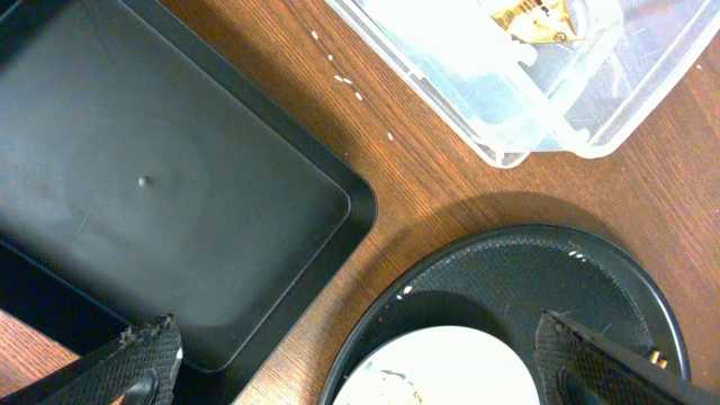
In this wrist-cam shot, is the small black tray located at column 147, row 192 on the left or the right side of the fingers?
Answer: left
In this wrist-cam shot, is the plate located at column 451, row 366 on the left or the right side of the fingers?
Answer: right
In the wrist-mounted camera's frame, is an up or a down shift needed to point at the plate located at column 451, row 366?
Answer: down
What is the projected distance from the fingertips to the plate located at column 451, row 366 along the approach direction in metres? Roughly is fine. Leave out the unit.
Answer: 0.14
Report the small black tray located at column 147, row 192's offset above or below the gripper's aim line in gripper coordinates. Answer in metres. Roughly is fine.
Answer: down 0.03
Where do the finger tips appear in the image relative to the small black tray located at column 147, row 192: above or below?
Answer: below
